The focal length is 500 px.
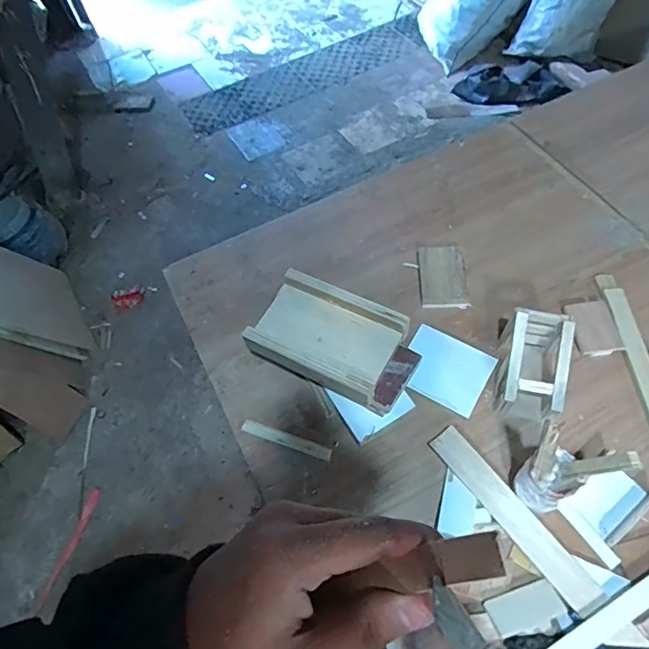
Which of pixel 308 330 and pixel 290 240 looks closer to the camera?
pixel 308 330

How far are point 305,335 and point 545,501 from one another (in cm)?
37.2

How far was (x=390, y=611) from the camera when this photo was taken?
0.208m

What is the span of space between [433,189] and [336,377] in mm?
519

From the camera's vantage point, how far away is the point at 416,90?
7.673 ft

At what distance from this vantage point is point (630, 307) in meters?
0.810

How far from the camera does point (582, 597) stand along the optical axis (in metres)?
0.596

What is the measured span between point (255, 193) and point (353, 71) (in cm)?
93.8

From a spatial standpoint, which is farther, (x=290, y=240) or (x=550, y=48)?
(x=550, y=48)

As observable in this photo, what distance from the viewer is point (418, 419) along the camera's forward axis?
735mm

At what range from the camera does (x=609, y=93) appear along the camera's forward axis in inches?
44.77

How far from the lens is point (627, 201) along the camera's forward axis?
3.111 ft

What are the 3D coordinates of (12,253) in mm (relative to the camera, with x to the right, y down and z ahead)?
(-1088, -247, 1740)

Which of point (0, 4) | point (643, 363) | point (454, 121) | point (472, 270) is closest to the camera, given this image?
point (643, 363)

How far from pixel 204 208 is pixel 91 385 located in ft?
2.752

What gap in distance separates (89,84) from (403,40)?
1589 mm

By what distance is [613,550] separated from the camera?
0.622 meters

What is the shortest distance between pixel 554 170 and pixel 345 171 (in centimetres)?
114.4

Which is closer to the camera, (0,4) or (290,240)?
(290,240)

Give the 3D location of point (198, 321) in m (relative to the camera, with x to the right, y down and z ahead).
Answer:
(-0.217, -0.005, 0.858)

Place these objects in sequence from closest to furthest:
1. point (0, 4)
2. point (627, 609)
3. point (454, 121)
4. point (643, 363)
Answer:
point (627, 609) < point (643, 363) < point (0, 4) < point (454, 121)

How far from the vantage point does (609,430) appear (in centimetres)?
72.1

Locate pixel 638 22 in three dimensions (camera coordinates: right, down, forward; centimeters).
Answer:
(140.2, -134.7, 222.3)
